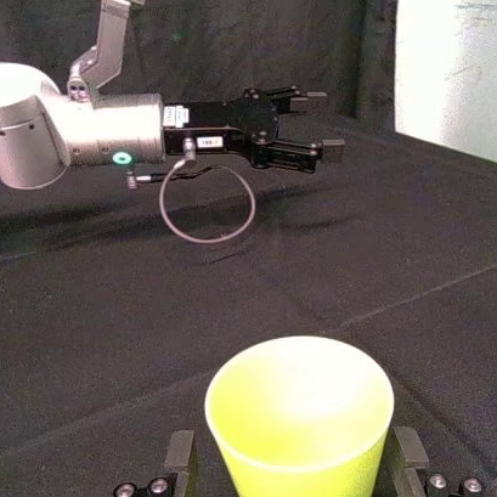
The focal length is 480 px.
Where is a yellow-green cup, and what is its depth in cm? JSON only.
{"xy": [300, 406], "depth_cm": 19.6}
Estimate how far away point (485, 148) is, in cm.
91.6
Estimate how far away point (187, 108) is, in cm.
40.5
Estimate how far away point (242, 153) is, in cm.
40.2
